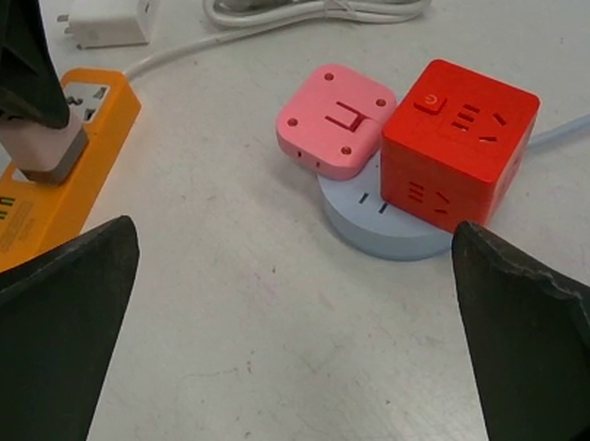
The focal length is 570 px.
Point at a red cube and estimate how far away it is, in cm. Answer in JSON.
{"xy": [453, 141], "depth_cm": 26.5}
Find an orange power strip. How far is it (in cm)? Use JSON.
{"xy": [26, 217], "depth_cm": 33.8}
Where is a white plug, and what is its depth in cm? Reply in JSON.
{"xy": [114, 10], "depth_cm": 43.8}
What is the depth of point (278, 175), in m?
0.372
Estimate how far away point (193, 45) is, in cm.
44.6
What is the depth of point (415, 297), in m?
0.316
